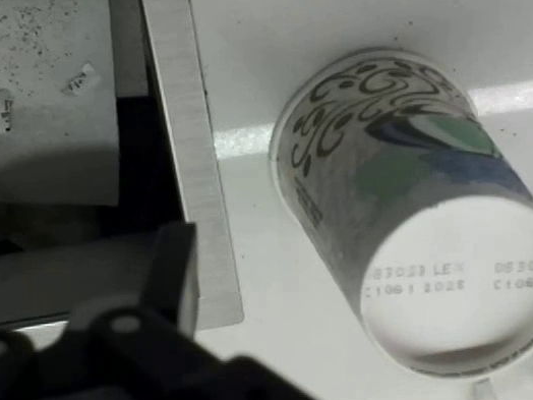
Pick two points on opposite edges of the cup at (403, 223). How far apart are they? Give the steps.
Real size ≈ 6.3 cm
Edges: (329, 274), (504, 157)
Size in the image = sqrt((504 - 329)^2 + (274 - 157)^2) = 211 px
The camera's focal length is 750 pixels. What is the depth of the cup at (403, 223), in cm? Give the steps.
Distance from the camera = focal length * real size / size in the image = 750 * 6.3 / 211 = 22.4 cm
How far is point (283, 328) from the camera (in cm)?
34.1
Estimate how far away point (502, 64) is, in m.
0.30
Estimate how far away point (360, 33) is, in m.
0.29
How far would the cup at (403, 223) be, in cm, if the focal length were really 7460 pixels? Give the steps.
Distance from the camera = focal length * real size / size in the image = 7460 * 6.3 / 211 = 222.7 cm
